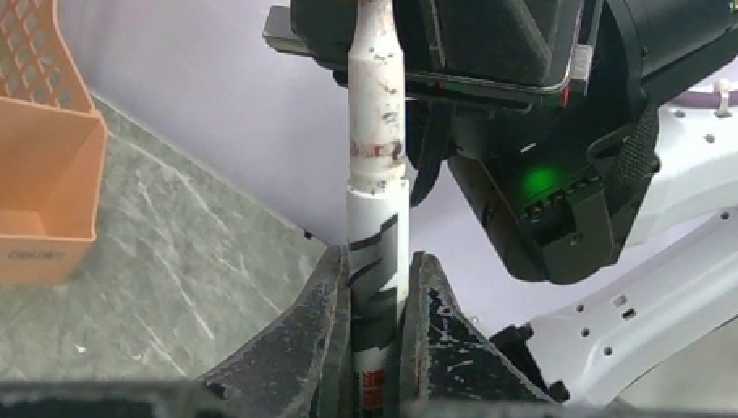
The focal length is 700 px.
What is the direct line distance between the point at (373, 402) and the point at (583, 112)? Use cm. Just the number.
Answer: 18.7
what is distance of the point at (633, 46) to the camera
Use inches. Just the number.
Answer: 9.1
